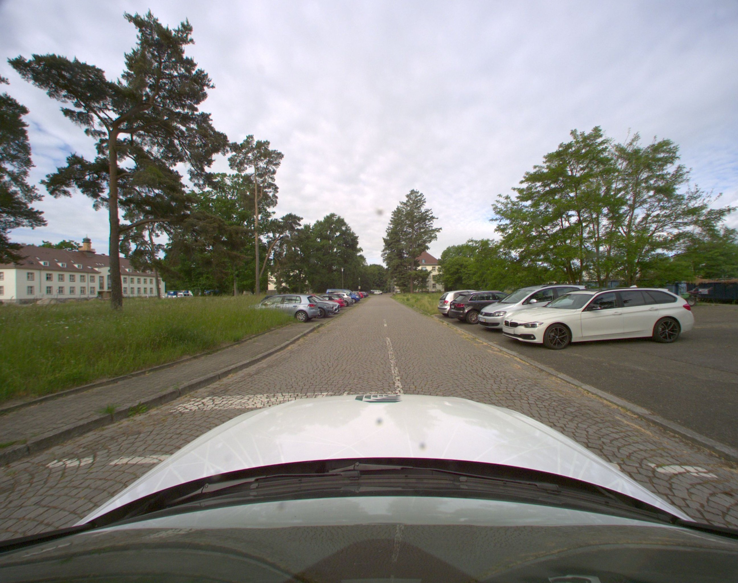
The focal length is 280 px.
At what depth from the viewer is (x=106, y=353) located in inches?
210

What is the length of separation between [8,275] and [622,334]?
123 m

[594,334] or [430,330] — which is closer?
[594,334]

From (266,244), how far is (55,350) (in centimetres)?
6847

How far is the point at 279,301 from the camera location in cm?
1331

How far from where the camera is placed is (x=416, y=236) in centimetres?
7858

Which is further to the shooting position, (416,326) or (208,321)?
(416,326)

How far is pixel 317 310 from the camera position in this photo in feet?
49.2

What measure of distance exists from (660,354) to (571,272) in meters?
13.0

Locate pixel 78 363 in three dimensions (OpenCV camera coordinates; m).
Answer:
(-5.11, 1.26, 4.77)

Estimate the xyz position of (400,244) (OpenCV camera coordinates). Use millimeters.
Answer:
(7463, -12584, 77689)

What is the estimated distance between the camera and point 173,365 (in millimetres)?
5865

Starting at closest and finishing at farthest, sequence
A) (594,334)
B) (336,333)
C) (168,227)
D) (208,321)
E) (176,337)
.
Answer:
(176,337), (594,334), (208,321), (336,333), (168,227)

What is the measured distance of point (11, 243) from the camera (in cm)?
3563

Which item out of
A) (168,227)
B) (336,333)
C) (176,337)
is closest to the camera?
(176,337)

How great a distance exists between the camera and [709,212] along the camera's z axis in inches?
560

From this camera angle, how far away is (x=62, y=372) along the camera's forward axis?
4459 millimetres

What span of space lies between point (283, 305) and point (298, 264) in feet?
196

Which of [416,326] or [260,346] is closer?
[260,346]

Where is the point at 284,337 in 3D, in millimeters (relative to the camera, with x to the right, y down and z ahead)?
(-3057, 1602, 9380)

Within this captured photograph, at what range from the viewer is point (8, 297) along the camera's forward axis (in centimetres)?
7341

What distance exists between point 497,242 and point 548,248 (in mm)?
3261

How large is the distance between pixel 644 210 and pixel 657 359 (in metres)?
18.0
